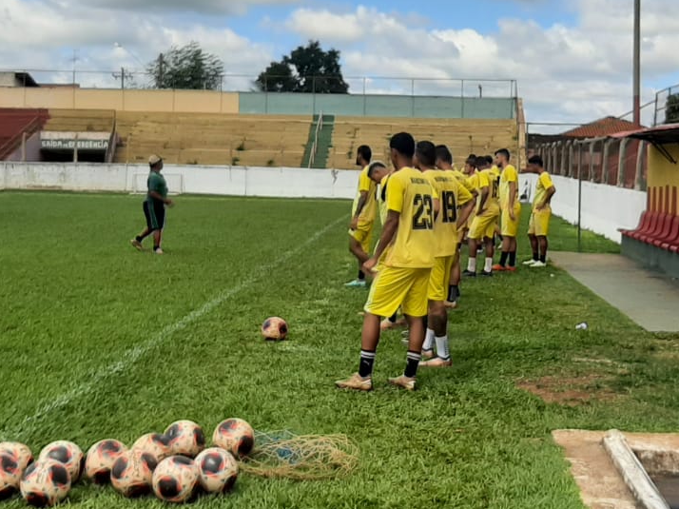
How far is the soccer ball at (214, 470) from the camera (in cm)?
476.2
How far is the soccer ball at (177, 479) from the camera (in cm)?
464.5
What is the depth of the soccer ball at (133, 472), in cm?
471.1
